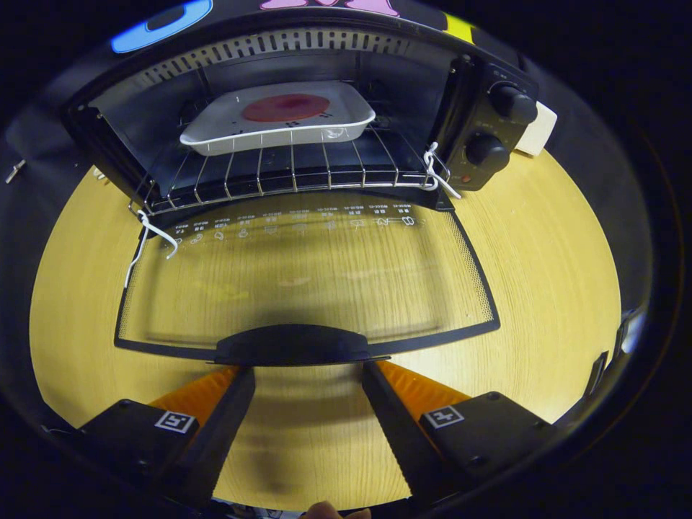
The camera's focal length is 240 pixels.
In this picture, how far from the camera is point (163, 274)?
Answer:
16.9 cm
How far does point (419, 151) lie from the point of view of this shot?
Answer:
17.0 cm
Measure how far point (409, 290) and point (163, 274) are from each other.
Answer:
21.4 cm
Depth reading at point (409, 290)?
Answer:
17.6 cm
From where this photo was taken, how far away is point (350, 285)?
Answer:
17.5 cm
Point (378, 267) — depth?
Answer:
18.1 cm
the depth at point (150, 269)?
Answer:
16.9 cm
Give me the depth of point (295, 237).
Answer:
18.8 cm
